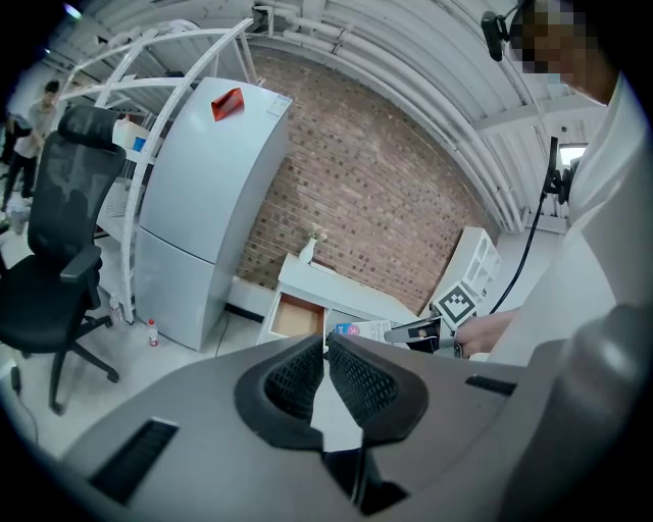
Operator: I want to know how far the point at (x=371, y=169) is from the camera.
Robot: That's 1.32 metres.
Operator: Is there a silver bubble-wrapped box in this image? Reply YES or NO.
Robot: NO
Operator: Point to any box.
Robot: (x=357, y=329)
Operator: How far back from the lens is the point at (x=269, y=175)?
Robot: Maybe 0.97 metres.
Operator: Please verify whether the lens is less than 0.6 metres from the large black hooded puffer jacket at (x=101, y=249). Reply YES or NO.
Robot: I don't see a large black hooded puffer jacket.
